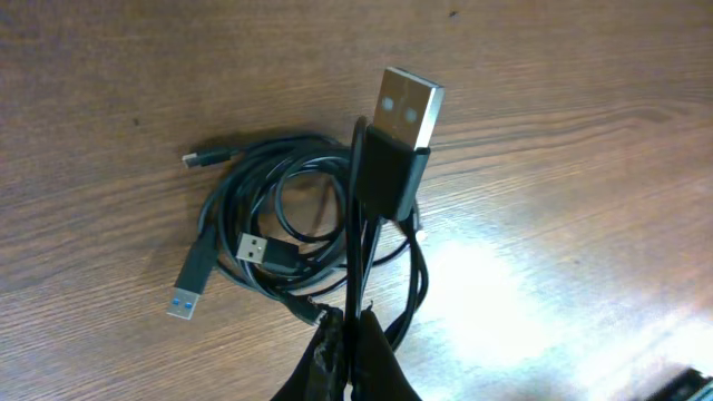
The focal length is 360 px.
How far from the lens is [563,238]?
1.056ft

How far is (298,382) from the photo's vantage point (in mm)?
61

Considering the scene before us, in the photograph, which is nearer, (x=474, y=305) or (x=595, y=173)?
(x=474, y=305)

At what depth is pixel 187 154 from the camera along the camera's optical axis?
0.193 meters

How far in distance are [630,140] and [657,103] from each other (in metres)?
0.056

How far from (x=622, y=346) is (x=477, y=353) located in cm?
20.4

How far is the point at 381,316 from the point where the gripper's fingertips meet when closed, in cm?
16.6

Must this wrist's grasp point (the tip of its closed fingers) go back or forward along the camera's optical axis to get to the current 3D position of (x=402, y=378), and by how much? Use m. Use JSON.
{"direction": "back", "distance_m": 0.032}

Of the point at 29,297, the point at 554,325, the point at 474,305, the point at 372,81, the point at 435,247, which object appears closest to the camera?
the point at 29,297

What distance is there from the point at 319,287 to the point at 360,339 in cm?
16.0

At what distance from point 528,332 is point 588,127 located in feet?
0.622

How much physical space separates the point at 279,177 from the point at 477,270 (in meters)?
0.175

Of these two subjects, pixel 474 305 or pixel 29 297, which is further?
pixel 474 305

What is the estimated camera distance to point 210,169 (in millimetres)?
198

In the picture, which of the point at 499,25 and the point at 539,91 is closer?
the point at 499,25

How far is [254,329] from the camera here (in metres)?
0.218

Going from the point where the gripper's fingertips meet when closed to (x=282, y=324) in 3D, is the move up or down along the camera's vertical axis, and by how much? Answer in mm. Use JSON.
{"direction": "down", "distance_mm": 43}

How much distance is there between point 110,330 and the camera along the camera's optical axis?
0.613 feet

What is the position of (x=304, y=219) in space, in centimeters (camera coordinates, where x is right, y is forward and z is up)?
(-3.2, 22.3, -1.2)

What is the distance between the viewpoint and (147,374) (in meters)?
0.196

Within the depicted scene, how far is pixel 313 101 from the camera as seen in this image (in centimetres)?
21.7

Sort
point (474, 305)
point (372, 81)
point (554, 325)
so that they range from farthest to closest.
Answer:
point (554, 325), point (474, 305), point (372, 81)

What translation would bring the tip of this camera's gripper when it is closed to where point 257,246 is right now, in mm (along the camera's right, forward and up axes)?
(-53, 100, 9)

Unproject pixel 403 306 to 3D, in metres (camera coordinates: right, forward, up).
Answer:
(0.034, 0.260, -0.076)

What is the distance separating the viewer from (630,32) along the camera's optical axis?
32.9cm

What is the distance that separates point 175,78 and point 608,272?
406mm

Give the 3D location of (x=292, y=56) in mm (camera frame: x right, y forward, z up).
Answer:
(-38, 209, 84)
